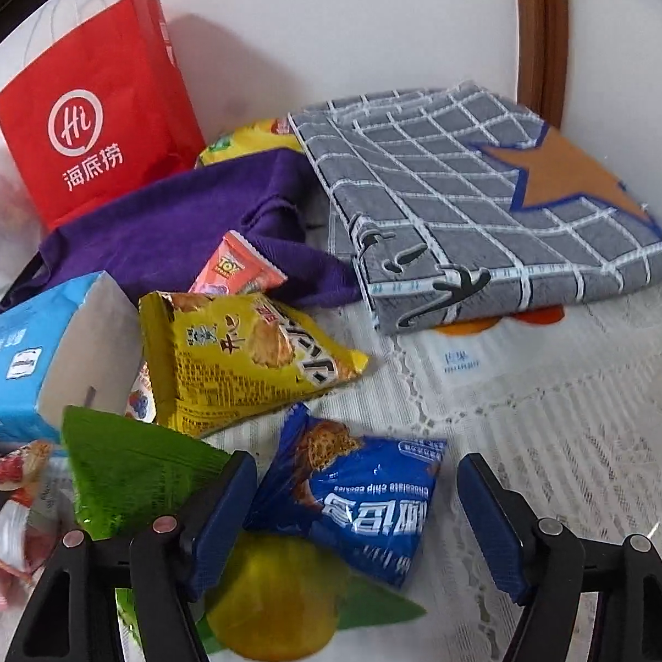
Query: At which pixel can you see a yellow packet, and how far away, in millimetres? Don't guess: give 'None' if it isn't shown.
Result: [239, 358], 113 millimeters
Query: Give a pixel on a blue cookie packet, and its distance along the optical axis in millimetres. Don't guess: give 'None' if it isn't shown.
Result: [365, 501], 102 millimeters
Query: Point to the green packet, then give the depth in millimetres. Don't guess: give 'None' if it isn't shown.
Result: [129, 468], 78 millimeters
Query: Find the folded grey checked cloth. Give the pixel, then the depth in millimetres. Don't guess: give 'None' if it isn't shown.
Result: [486, 215], 181 millimeters
